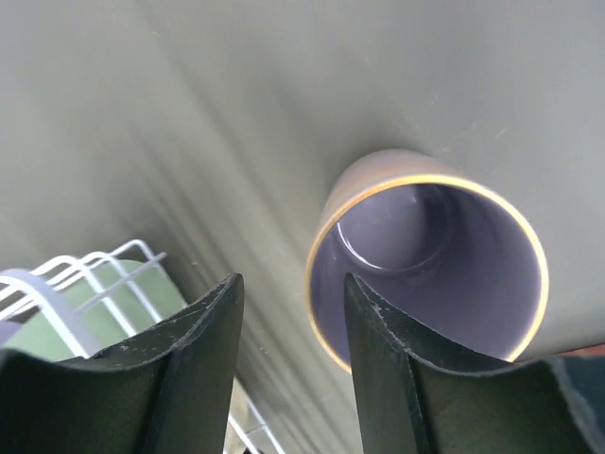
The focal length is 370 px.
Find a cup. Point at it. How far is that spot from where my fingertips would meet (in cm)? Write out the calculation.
Where the fingertips would meet: at (293, 280), depth: about 14.9 cm
Cup: at (440, 245), depth: about 23.3 cm
Ahead = object depth - fingertip depth = 23.3 - 14.9 = 8.4 cm
Right of the fingertips: about 9.1 cm
Down from the fingertips: about -1.0 cm
Distance = sqrt(ahead^2 + right^2 + down^2) = sqrt(8.4^2 + 9.1^2 + (-1.0)^2) = 12.4 cm
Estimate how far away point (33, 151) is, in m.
0.263
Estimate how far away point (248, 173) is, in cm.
24.7
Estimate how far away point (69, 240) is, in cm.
27.9
